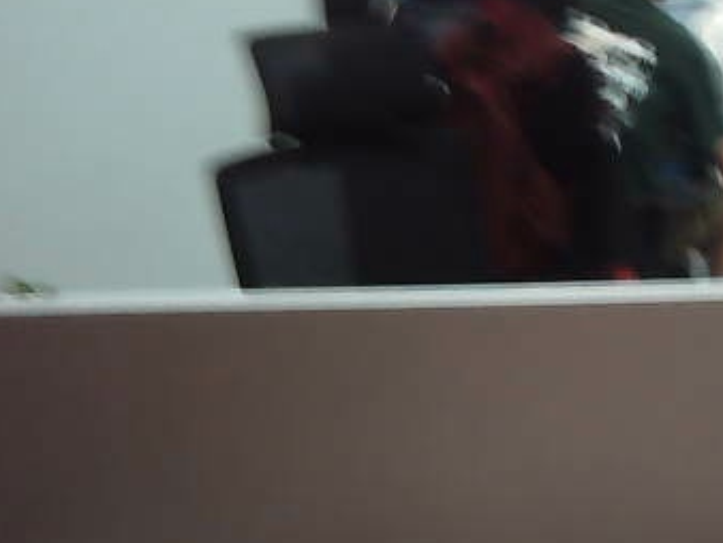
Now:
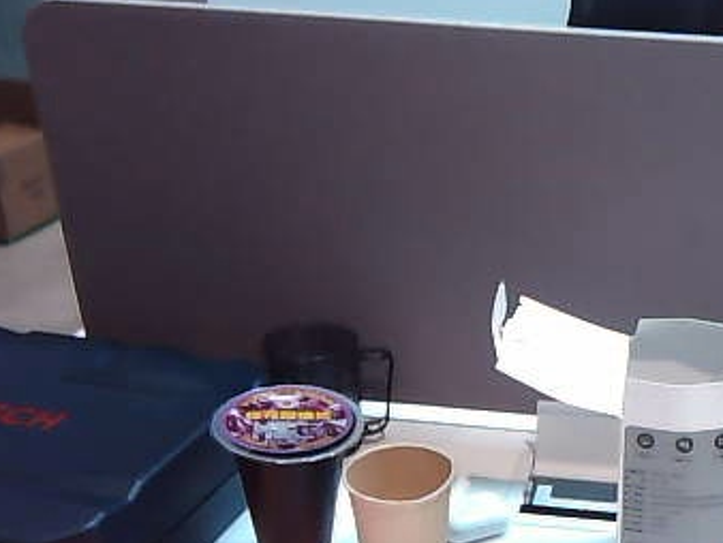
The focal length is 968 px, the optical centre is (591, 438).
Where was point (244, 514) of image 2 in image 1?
out of view
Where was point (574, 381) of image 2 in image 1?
out of view
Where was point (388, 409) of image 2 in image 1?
out of view
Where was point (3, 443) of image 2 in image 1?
out of view
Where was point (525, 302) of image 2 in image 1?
out of view
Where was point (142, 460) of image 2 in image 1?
out of view
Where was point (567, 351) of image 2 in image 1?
out of view
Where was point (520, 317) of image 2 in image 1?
out of view
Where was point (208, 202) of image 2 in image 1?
out of view
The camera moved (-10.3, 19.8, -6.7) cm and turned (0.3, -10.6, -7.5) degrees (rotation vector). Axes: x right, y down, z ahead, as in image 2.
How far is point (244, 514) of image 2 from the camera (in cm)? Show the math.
Same point in image 1: out of view, so can't triangulate
Depth ≈ 75.6 cm
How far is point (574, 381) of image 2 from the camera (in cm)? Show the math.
Same point in image 1: out of view, so can't triangulate
Depth ≈ 59.0 cm
